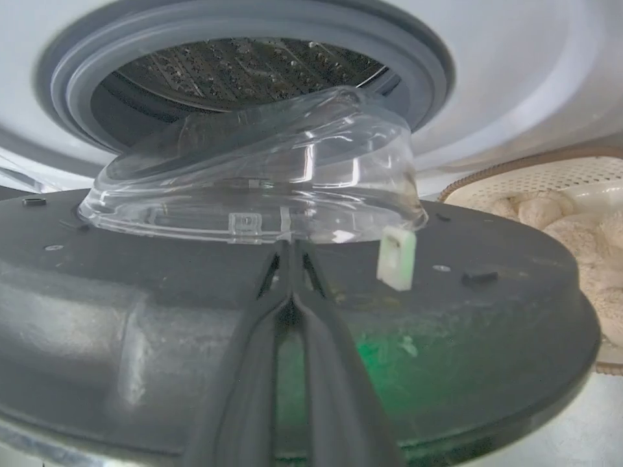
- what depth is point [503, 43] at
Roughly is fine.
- 19 centimeters
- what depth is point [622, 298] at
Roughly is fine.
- 37 centimeters
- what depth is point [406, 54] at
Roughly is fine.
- 20 centimeters
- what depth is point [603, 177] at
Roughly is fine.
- 41 centimeters
